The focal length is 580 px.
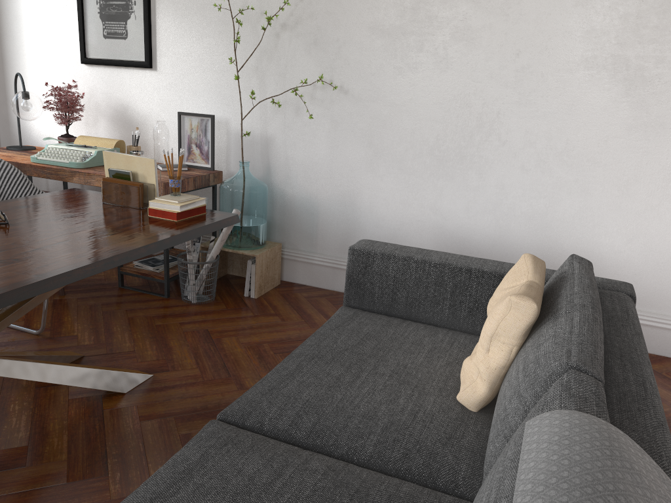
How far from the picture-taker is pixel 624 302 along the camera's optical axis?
86.2 inches

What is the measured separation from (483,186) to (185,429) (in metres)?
2.21

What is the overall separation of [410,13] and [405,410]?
8.16 ft

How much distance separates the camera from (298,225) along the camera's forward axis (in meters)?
4.03

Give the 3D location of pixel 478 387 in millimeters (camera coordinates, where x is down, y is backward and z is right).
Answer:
(398, -1874, 462)

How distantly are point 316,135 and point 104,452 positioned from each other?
2.38 m

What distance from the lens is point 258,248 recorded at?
382 centimetres

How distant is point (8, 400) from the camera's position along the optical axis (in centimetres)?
246

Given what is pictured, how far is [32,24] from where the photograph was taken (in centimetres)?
446

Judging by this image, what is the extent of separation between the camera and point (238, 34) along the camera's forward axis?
11.5 feet

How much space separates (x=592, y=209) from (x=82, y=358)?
112 inches

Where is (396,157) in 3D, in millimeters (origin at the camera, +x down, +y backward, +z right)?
(-671, -3653, 381)

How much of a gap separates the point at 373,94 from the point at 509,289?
202cm

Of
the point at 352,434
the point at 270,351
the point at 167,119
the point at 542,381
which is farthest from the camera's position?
the point at 167,119

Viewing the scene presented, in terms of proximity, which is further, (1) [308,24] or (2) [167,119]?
(2) [167,119]

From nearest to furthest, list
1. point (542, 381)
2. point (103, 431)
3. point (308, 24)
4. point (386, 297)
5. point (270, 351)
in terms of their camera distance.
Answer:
point (542, 381)
point (103, 431)
point (386, 297)
point (270, 351)
point (308, 24)

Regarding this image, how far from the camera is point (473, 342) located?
241 centimetres

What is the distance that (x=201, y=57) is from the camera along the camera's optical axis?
3.99m

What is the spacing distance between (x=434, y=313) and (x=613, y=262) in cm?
136

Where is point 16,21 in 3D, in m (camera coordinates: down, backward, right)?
(-1.88, -4.51, -2.47)

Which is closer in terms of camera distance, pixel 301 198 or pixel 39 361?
pixel 39 361

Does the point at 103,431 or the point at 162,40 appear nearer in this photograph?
the point at 103,431

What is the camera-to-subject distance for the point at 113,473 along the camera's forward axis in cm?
206
